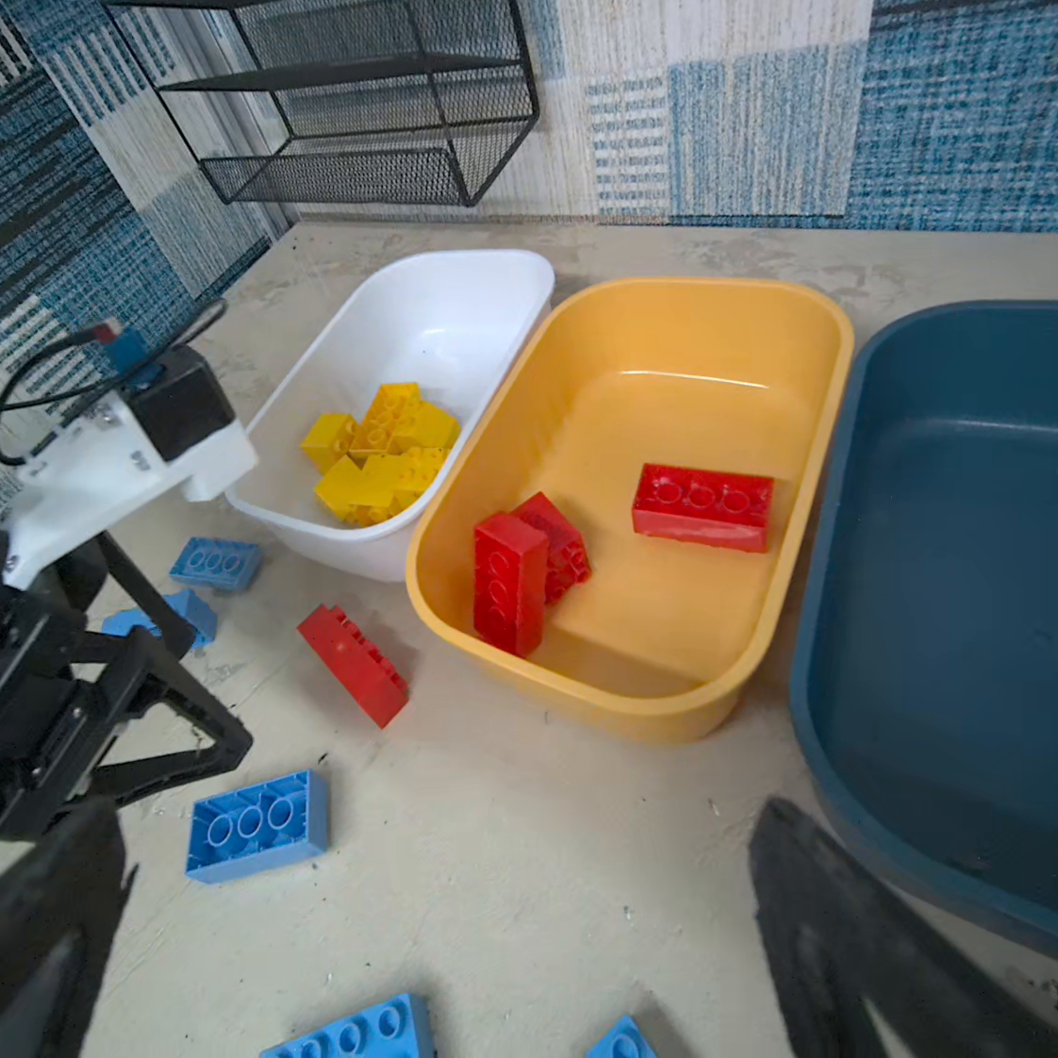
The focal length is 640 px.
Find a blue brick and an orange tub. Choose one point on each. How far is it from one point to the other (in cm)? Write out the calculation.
Blue brick: at (256, 828), depth ≈ 30.0 cm
Orange tub: at (671, 371), depth ≈ 41.2 cm
Offset in the image plane ≈ 32.4 cm
Depth offset = 41.2 - 30.0 = 11.2 cm
Straight-line distance = √(offset in the image plane² + depth offset²) = √(32.4² + 11.2²) = 34.3 cm
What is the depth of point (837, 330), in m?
0.31
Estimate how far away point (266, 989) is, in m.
0.28
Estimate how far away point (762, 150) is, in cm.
48.1
